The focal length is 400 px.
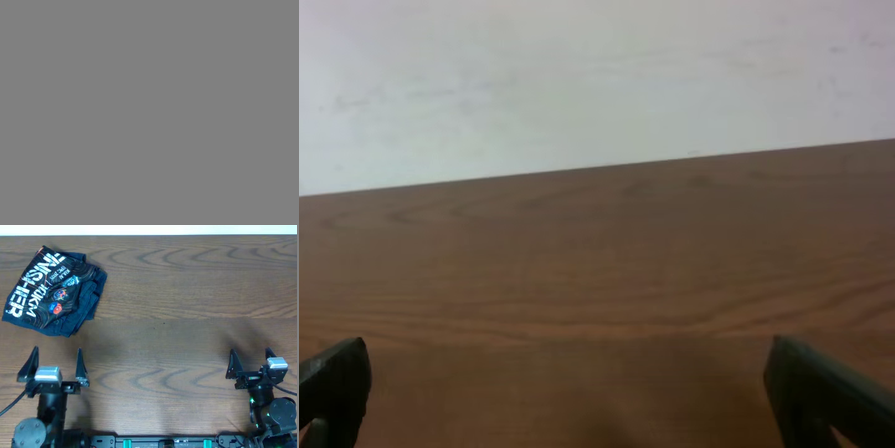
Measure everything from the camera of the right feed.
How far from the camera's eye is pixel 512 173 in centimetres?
62.4

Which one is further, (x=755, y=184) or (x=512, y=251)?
(x=755, y=184)

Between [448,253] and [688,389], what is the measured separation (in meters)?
0.298

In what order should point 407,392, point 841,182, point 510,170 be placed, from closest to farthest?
point 407,392, point 841,182, point 510,170

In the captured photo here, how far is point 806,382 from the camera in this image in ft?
0.276

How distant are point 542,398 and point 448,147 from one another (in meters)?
0.445

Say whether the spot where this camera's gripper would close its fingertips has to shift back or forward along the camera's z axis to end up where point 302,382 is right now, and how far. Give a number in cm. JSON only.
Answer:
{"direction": "back", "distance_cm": 2.7}

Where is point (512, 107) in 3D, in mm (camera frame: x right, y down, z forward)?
(-122, -168, 573)

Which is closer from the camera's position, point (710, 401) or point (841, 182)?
point (710, 401)

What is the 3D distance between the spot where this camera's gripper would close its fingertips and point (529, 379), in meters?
0.219

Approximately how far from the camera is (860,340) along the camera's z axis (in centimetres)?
30.3

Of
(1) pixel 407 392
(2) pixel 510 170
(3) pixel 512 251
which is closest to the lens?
(1) pixel 407 392

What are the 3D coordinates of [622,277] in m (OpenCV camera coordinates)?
(0.023, 0.050, 0.388)

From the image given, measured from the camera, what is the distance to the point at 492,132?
0.591m

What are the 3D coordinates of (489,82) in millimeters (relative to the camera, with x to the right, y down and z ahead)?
(-152, -199, 556)

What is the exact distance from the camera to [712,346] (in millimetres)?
308

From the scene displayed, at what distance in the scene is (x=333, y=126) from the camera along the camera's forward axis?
58.6 cm

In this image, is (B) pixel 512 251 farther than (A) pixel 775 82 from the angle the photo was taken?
No

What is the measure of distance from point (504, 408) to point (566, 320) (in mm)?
90

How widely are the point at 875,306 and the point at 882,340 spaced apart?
3.6cm

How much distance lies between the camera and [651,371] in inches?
11.54

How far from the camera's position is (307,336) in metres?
0.352

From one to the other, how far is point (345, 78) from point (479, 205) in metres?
0.274

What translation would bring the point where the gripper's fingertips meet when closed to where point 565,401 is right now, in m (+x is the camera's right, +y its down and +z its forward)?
(-0.014, 0.088, 0.182)

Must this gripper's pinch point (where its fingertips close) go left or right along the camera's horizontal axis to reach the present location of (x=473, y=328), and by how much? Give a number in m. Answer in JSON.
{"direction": "left", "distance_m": 0.100}

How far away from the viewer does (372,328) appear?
0.354 meters

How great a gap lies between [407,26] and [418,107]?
0.108 meters
